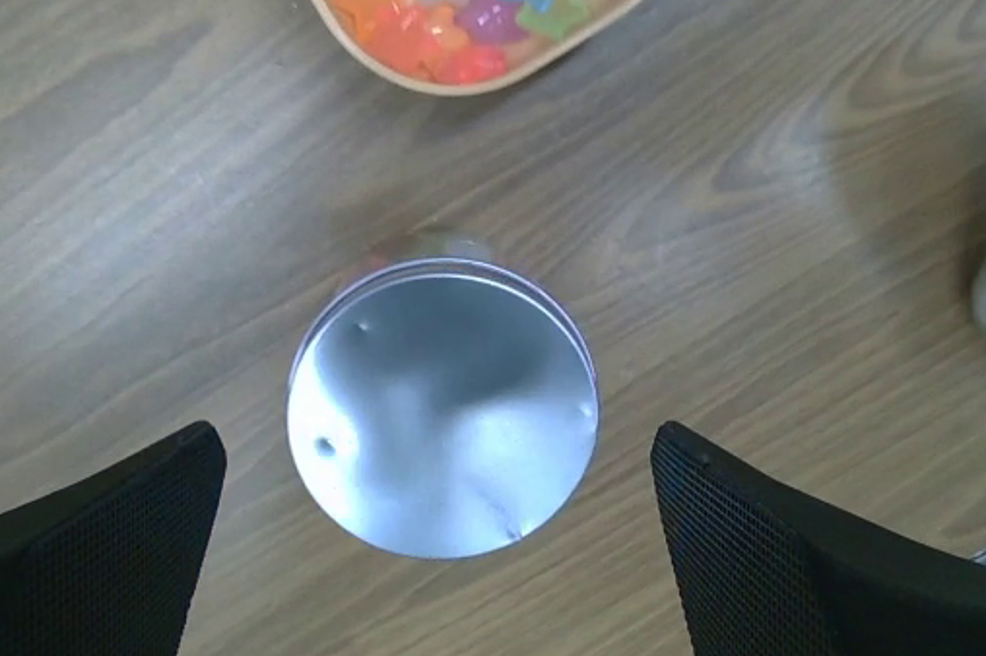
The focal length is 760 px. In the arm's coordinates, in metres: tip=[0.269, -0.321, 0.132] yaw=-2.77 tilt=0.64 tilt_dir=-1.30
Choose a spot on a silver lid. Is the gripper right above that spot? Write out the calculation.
Silver lid: at (445, 391)
Where the gripper would land: (427, 371)
Error right in the image ≈ 0.005 m
Error up in the image ≈ -0.005 m
Image right, in the arm's axes = (cos(yaw), sin(yaw)) = (cos(-2.77), sin(-2.77)) = (-0.932, -0.363)
Image up, in the arm's axes = (-sin(yaw), cos(yaw)) = (0.363, -0.932)
Move = error right × image right + error up × image up = 0.005 × (-0.932, -0.363) + (-0.005) × (0.363, -0.932) = (-0.006, 0.003) m
Target = tip + move = (0.269, -0.321) + (-0.006, 0.003) = (0.263, -0.318) m
Length of the move = √((-0.006)² + 0.003²) = 0.007 m
Lined up (within 0.02 m)? 0.007 < 0.02, so yes
